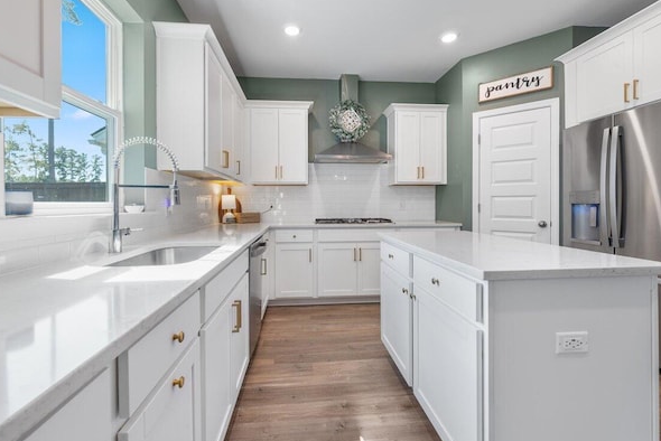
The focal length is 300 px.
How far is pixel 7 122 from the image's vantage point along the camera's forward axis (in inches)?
45.6

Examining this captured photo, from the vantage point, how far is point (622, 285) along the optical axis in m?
1.12

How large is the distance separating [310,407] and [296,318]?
4.63ft

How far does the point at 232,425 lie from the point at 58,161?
1.59 meters

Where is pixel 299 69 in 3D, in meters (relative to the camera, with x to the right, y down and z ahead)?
(-0.38, -1.86, 3.71)

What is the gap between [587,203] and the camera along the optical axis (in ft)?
8.07

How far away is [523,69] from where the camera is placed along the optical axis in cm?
315

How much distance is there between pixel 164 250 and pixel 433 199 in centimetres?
347

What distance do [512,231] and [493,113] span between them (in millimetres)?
1287

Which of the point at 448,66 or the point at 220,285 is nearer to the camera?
the point at 220,285

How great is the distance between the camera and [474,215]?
11.4ft

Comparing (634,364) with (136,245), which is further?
(136,245)

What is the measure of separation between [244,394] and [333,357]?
0.70 meters

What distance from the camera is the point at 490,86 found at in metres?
3.33

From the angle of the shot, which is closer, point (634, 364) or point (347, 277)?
point (634, 364)

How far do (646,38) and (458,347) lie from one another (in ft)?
8.71

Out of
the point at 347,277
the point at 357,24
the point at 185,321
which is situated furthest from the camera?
the point at 347,277

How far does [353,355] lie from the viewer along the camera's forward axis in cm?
236

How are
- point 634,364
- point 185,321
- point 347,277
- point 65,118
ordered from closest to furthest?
point 185,321, point 634,364, point 65,118, point 347,277

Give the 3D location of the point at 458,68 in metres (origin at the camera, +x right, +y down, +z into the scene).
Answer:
(1.52, -1.80, 3.59)

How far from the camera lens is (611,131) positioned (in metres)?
2.25

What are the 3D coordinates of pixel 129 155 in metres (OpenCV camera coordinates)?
(-1.33, -0.43, 1.98)

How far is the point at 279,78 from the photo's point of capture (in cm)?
394
